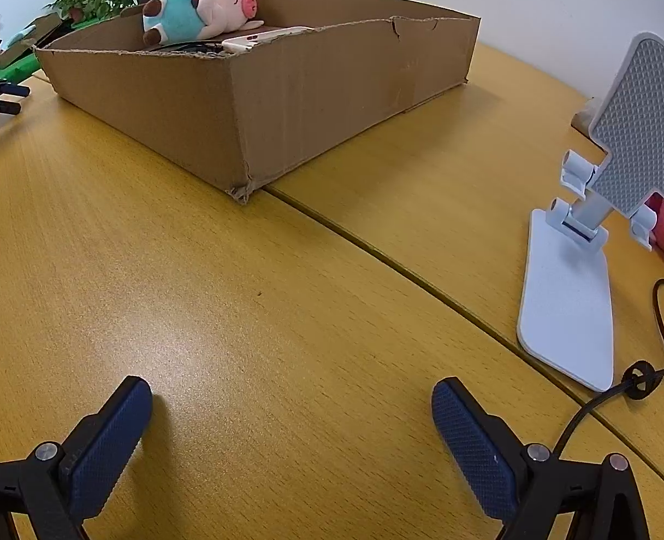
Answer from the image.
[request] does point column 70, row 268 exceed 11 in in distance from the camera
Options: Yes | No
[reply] No
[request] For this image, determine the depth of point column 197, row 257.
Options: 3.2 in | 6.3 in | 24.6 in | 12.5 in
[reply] 6.3 in
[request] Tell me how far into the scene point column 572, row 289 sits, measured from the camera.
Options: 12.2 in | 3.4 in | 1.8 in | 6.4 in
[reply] 6.4 in
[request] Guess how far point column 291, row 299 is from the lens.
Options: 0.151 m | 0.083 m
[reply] 0.151 m
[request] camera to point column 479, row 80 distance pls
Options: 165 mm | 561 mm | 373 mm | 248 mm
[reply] 373 mm
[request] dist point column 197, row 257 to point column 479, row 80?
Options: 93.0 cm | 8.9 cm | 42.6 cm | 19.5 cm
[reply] 42.6 cm
